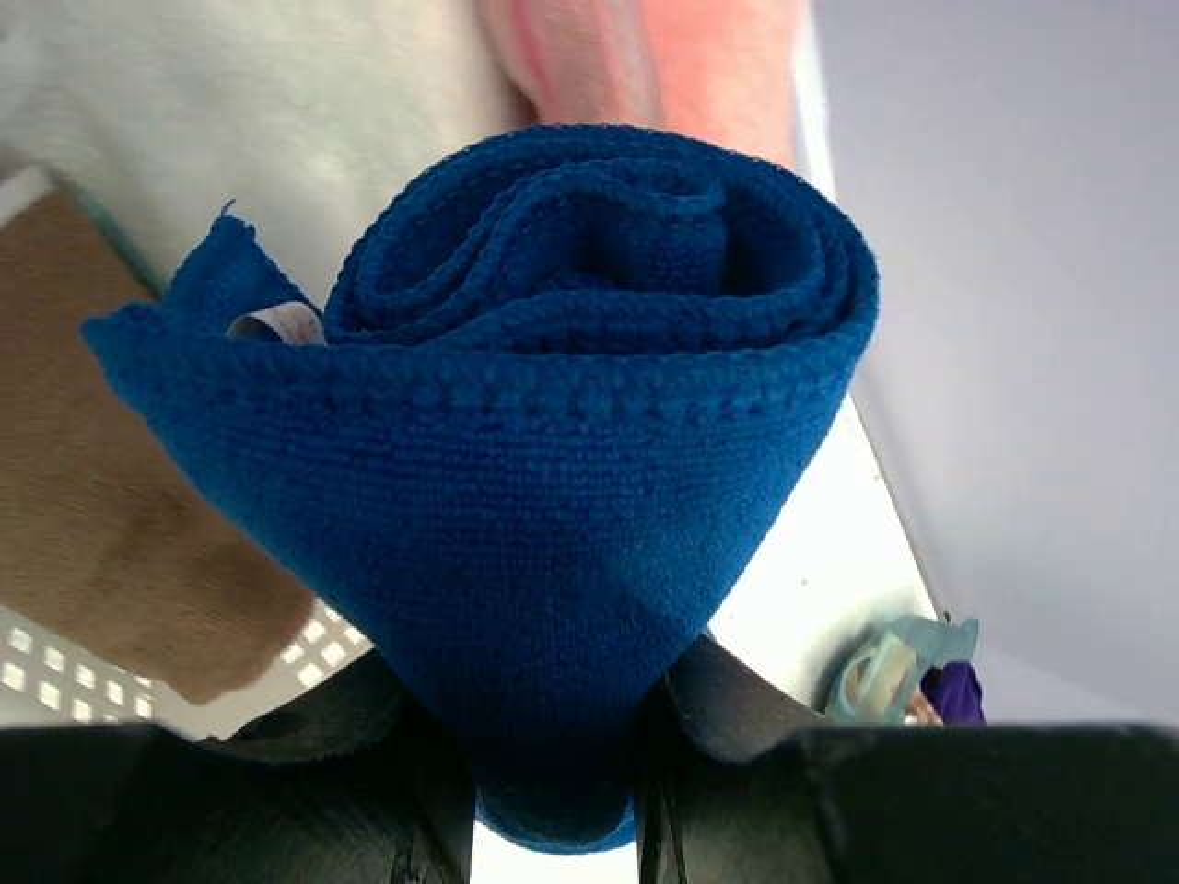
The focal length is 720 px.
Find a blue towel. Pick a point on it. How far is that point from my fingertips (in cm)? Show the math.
Where the fingertips would meet: pixel (561, 566), depth: about 14.8 cm
Blue towel: pixel (562, 409), depth: about 5.7 cm
Ahead = object depth - fingertip depth = 5.7 - 14.8 = -9.1 cm
Right of the fingertips: about 0.5 cm
Down from the fingertips: about -2.7 cm
Total distance = sqrt(ahead^2 + right^2 + down^2) = sqrt((-9.1)^2 + 0.5^2 + (-2.7)^2) = 9.5 cm
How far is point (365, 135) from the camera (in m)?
0.18
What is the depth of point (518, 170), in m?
0.09
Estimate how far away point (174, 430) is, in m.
0.06
